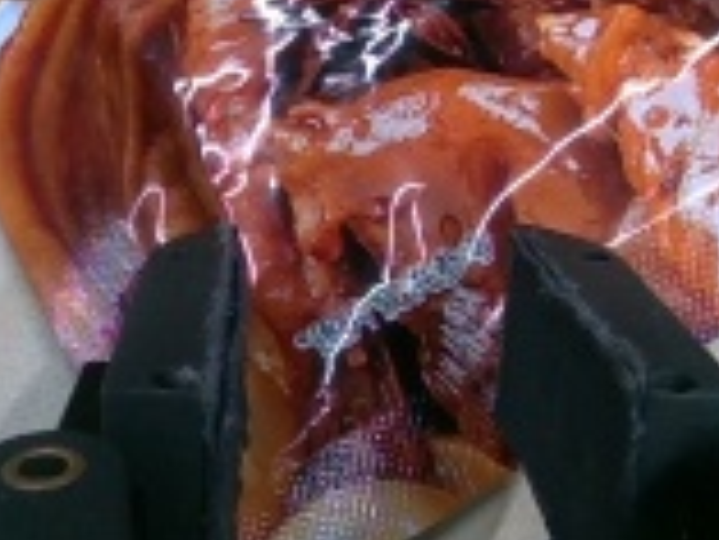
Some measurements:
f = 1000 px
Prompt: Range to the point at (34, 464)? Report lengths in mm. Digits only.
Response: 67

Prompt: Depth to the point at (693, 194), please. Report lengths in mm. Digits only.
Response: 122

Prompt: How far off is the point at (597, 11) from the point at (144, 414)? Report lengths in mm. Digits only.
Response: 84

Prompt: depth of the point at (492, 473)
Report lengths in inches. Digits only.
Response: 4.2

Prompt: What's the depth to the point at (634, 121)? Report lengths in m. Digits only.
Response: 0.122

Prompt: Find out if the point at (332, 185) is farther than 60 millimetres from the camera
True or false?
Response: True.

